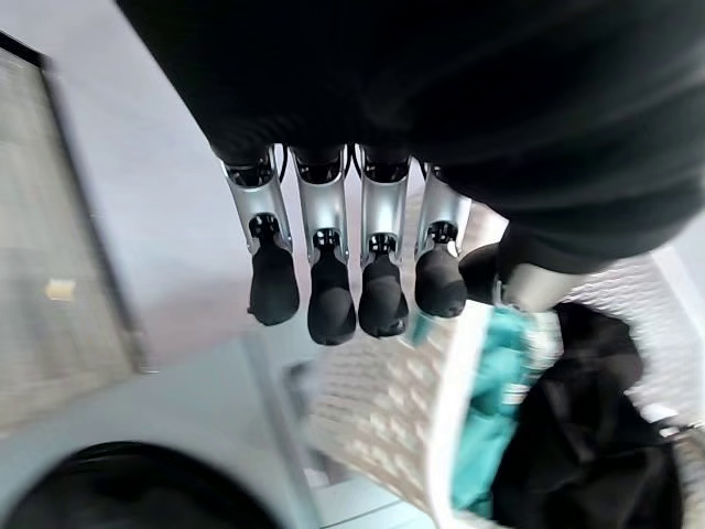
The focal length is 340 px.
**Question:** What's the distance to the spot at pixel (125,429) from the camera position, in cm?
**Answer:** 40.4

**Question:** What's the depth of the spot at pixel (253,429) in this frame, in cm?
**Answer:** 38.7

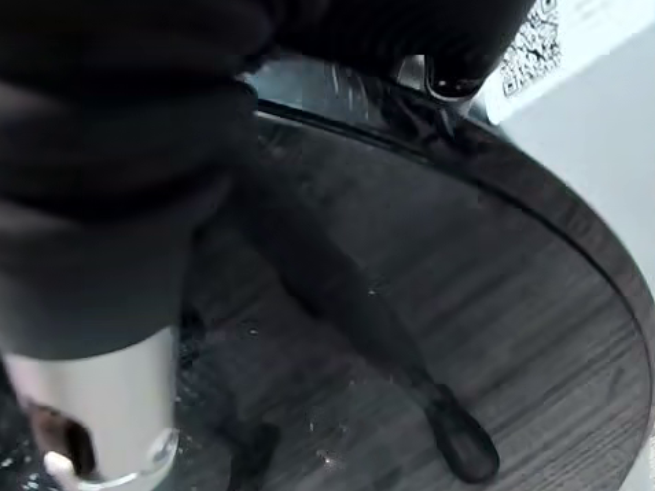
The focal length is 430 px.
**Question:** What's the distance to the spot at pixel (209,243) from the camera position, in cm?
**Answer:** 12.3

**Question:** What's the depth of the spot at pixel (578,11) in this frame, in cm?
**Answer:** 15.3

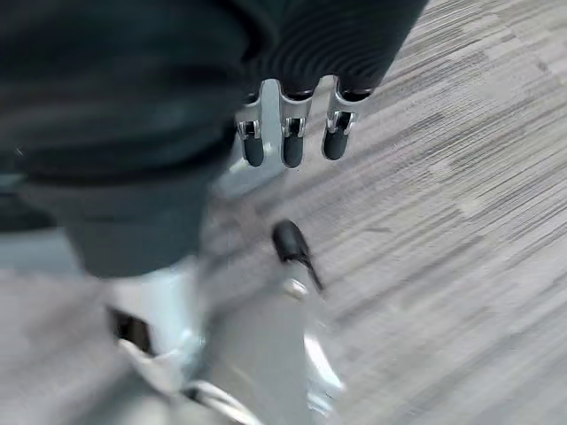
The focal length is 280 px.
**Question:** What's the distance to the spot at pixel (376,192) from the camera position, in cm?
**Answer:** 62.9

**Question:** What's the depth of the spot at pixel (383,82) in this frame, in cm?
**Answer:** 69.0

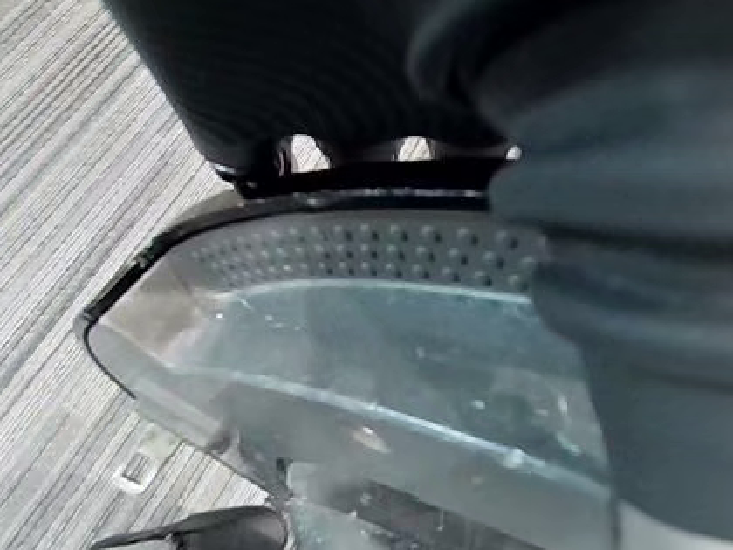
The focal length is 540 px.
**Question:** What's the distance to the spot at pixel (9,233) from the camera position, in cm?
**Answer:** 58.5

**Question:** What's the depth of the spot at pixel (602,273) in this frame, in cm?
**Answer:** 6.2

